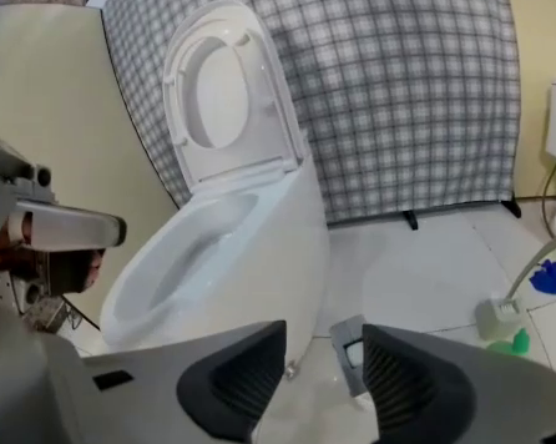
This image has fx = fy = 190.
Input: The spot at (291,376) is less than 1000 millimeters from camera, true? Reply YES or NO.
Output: YES
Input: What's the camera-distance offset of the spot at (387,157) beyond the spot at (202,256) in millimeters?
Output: The gap is 87 millimeters.
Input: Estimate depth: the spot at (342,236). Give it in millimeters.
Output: Its depth is about 843 millimeters.
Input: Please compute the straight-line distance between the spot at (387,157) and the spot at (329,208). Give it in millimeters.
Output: Somewhere around 344 millimeters.
